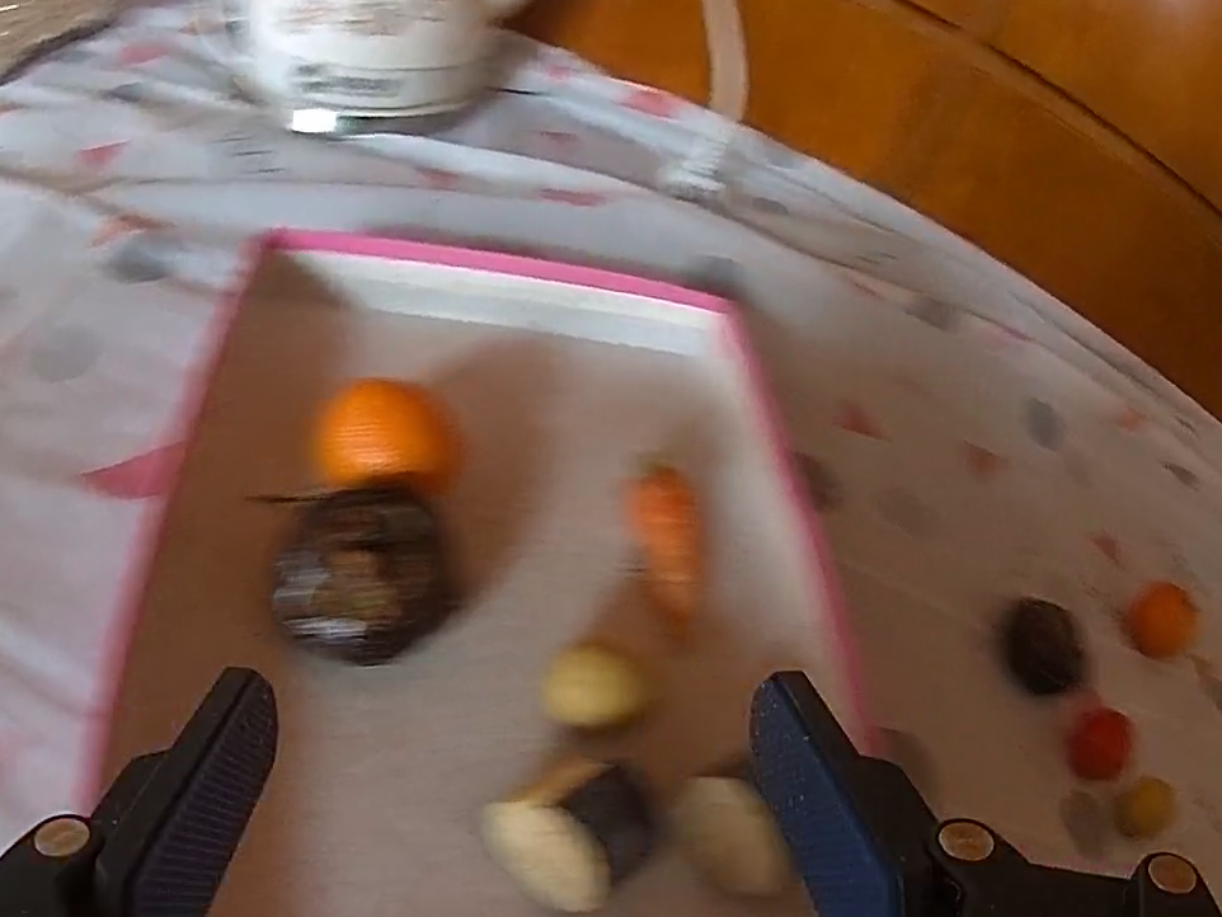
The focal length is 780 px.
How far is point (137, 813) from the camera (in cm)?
7.4
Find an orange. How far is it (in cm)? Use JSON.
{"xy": [379, 428], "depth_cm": 20.6}
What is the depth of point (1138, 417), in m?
0.365
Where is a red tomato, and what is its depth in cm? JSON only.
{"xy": [1099, 744], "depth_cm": 21.7}
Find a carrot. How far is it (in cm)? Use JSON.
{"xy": [661, 503], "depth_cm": 23.4}
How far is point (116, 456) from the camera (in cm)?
22.4
